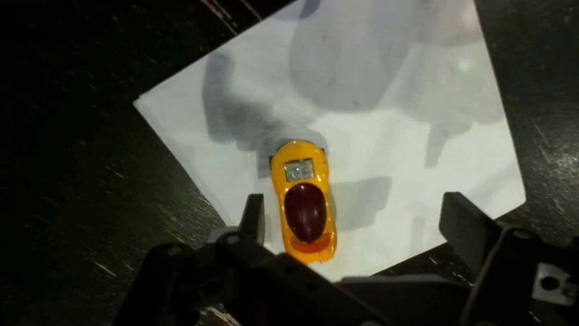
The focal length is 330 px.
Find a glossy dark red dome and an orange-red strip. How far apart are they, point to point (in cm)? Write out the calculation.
Glossy dark red dome: pixel (306, 213), depth ≈ 16.8 cm
Orange-red strip: pixel (311, 246), depth ≈ 17.9 cm
Gap across the image ≈ 2.0 cm
Depth gap = 17.9 - 16.8 = 1.1 cm
Straight-line distance = √(gap across the image² + depth gap²) = √(2.0² + 1.1²) = 2.3 cm
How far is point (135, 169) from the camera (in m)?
0.178
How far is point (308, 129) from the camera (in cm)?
17.7
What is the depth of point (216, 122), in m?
0.171
